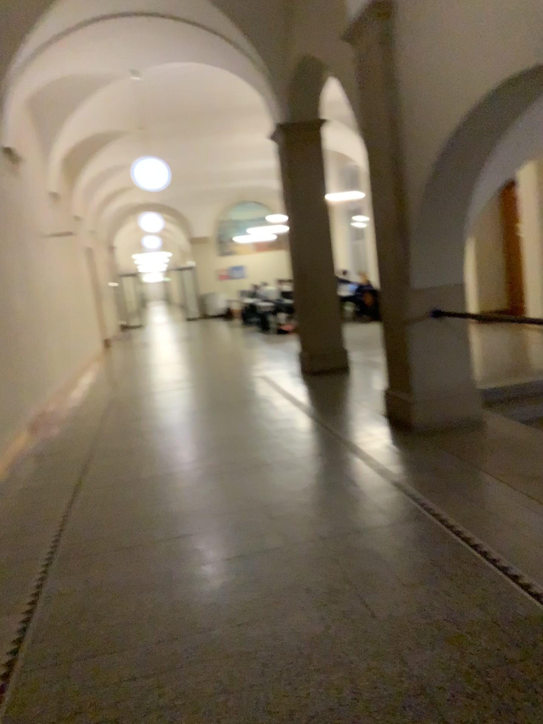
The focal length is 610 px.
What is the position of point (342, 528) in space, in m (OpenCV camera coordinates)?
(0.39, 0.95, 3.30)

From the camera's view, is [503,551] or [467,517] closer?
[503,551]

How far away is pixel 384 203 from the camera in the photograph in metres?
4.95

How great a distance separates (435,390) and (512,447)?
80 centimetres

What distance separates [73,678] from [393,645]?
1.20m

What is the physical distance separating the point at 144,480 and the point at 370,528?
6.26 ft

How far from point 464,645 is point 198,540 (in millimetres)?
1606

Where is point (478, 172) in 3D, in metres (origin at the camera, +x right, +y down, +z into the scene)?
(1.49, -1.31, 4.36)

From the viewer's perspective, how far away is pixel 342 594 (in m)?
2.64

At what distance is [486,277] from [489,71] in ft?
5.81

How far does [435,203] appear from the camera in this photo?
4492 millimetres

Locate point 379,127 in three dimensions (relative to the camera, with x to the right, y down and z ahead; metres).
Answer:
(0.87, -1.81, 4.85)

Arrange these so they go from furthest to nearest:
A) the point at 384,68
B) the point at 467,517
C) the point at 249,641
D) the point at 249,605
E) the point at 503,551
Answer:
1. the point at 384,68
2. the point at 467,517
3. the point at 503,551
4. the point at 249,605
5. the point at 249,641

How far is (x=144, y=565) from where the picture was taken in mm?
3129

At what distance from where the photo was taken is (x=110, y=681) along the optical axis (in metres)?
2.23

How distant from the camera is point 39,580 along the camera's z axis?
3102 mm

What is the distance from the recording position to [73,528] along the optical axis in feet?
12.2

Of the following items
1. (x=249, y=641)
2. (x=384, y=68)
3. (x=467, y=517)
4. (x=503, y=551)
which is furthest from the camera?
(x=384, y=68)

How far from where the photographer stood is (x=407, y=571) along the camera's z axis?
9.06 ft

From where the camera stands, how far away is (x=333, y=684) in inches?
82.0

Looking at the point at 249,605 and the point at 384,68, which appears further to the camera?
the point at 384,68

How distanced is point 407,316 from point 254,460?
5.45 feet
